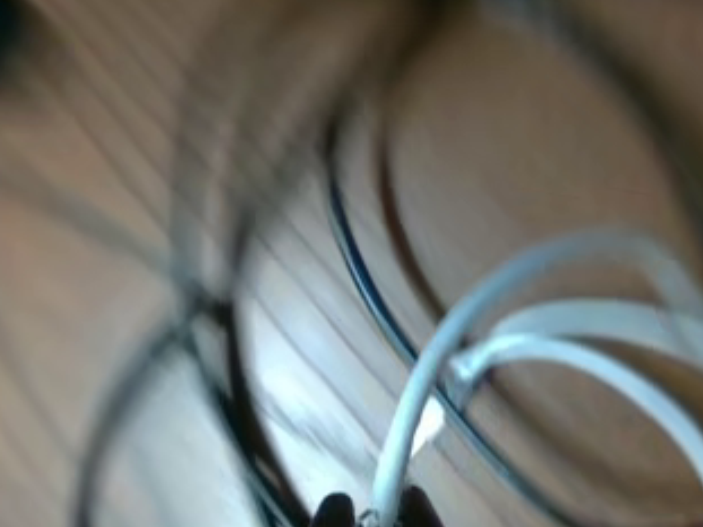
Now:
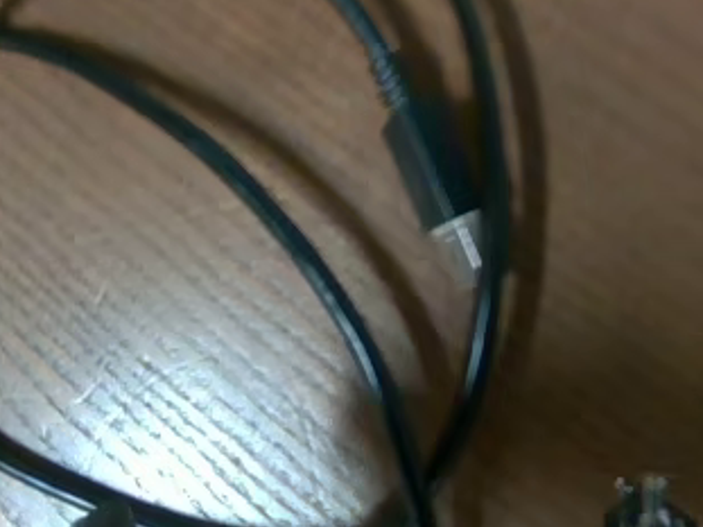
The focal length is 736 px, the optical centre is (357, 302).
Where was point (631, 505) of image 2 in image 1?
on the gripper
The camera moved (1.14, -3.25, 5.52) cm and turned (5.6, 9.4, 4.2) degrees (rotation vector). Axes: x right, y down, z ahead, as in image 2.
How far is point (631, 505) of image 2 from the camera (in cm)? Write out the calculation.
Match in image 1: it moves with the camera, so can't triangulate
Estimated depth ≈ 9.1 cm
